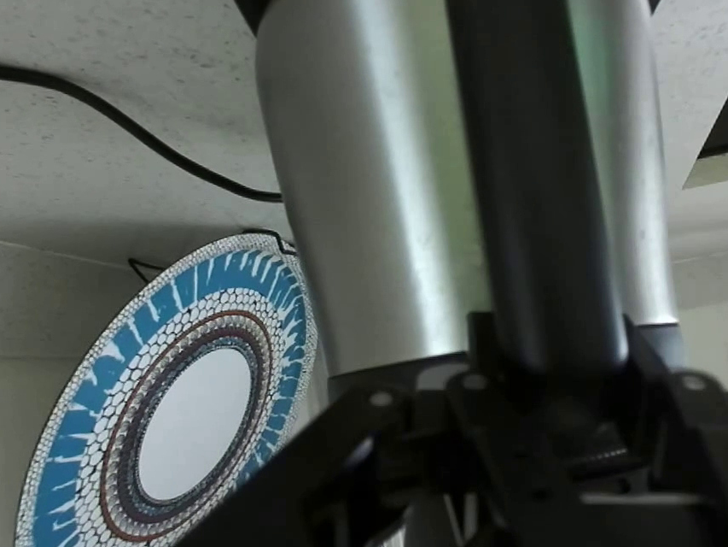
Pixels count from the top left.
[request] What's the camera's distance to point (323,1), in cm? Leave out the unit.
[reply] 18.9
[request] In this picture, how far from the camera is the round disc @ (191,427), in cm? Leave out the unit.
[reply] 66.5
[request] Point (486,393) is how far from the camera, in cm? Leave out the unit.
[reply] 11.9
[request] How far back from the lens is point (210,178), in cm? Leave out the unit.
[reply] 38.6
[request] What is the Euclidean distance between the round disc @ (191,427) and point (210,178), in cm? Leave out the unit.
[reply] 36.3
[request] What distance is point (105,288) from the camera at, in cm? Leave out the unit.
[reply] 69.6
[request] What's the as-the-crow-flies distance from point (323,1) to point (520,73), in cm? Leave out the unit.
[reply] 8.2
